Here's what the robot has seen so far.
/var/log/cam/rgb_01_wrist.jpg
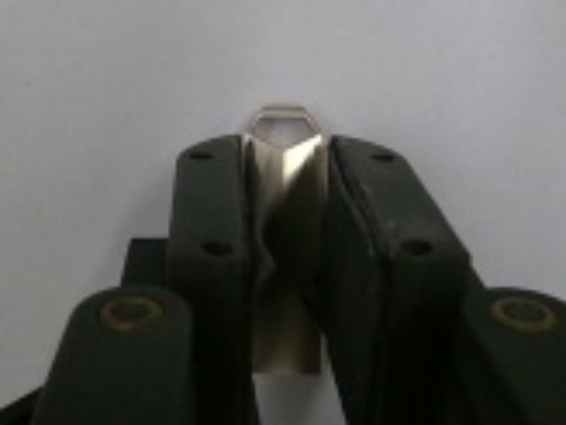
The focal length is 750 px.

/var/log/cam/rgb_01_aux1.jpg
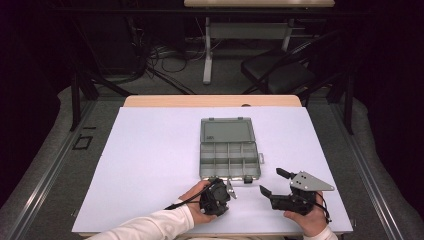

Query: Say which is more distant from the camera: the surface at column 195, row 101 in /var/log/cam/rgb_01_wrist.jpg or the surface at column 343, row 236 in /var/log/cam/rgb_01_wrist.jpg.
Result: the surface at column 195, row 101 in /var/log/cam/rgb_01_wrist.jpg
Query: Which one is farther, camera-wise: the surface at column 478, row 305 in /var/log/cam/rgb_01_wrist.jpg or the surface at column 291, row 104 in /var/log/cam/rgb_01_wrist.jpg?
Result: the surface at column 291, row 104 in /var/log/cam/rgb_01_wrist.jpg
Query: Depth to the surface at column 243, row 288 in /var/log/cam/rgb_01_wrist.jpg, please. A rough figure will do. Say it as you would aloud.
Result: three inches
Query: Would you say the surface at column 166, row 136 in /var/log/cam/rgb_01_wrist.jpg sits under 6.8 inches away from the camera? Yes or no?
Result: yes
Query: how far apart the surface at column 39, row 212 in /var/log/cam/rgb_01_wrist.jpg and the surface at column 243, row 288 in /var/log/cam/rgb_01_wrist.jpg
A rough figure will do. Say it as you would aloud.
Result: two inches
